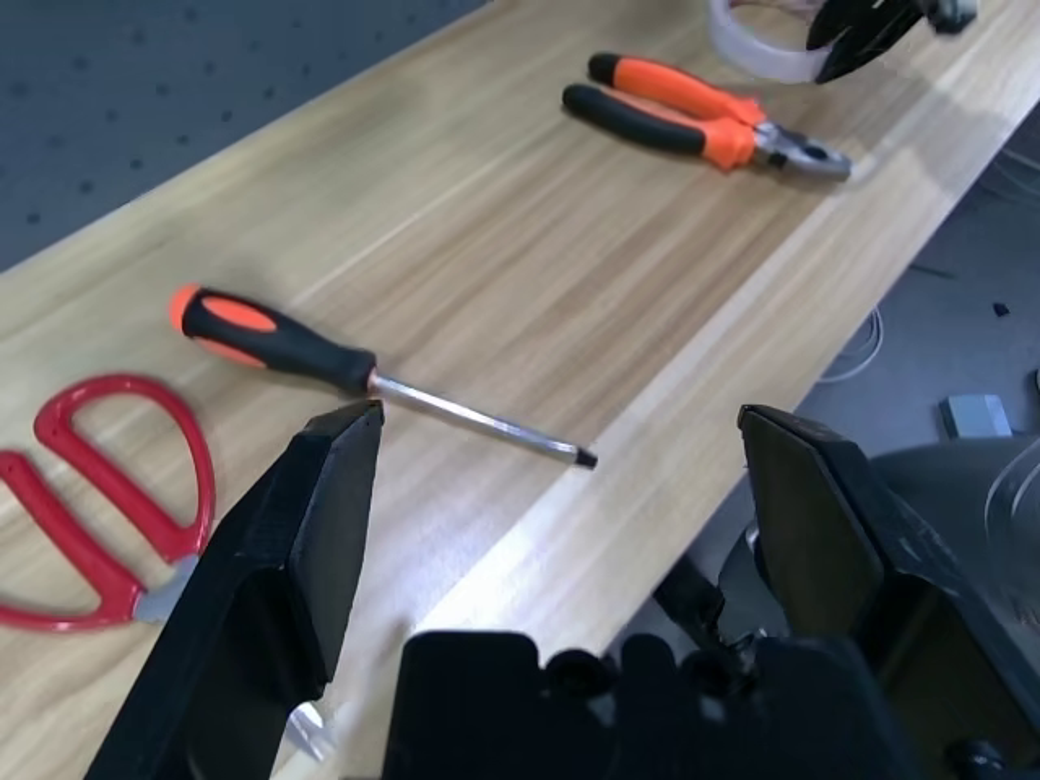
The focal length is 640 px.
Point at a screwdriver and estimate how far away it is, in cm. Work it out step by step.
Pixel: (239, 329)
Edge pixels: (170, 303), (595, 462)
Span in pixels = sqrt((595 - 170)^2 + (462 - 303)^2) = 454 px
Physical span ≈ 18.0 cm
Depth = focal length * physical span / span in pixels = 640 * 18.0 / 454 = 25.4 cm
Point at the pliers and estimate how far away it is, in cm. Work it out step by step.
Pixel: (652, 101)
Edge pixels: (608, 89), (850, 170)
Span in pixels = sqrt((850 - 608)^2 + (170 - 89)^2) = 255 px
Physical span ≈ 13.8 cm
Depth = focal length * physical span / span in pixels = 640 * 13.8 / 255 = 34.6 cm
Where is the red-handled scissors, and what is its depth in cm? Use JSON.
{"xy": [127, 602], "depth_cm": 21.5}
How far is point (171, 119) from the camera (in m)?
0.289
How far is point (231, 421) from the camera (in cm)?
25.3
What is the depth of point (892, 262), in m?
0.319
